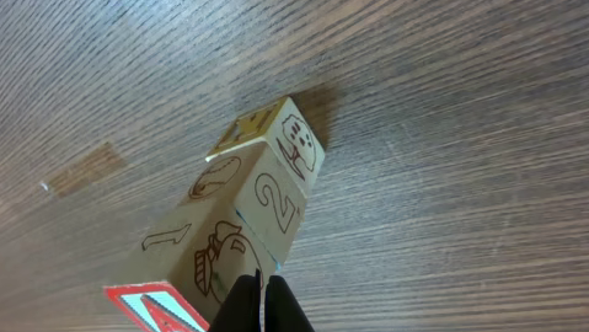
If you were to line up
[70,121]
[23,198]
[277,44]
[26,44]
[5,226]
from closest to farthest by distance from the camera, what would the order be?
[277,44] → [26,44] → [70,121] → [23,198] → [5,226]

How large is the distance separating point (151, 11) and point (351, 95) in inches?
3.36

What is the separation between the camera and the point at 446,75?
5.31 inches

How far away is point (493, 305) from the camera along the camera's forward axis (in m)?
0.195

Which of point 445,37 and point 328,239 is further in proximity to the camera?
point 328,239

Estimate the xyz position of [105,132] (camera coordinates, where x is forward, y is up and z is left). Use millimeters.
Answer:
(204, 18, 101)

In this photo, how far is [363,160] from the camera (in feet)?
0.544

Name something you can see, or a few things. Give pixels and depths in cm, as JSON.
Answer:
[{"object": "tower", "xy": [240, 223], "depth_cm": 11.4}]

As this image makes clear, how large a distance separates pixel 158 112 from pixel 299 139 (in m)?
0.075

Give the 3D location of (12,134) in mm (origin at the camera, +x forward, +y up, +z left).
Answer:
(232, 19, 175)

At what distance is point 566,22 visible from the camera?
11.6cm

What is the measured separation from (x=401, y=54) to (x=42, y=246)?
0.320 m

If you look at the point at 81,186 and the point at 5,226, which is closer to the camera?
the point at 81,186

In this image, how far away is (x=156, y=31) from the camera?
6.18 inches

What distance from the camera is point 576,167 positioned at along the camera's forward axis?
0.142 m

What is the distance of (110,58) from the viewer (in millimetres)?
173

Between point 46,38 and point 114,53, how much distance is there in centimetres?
3.9

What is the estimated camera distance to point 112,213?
25.0 cm
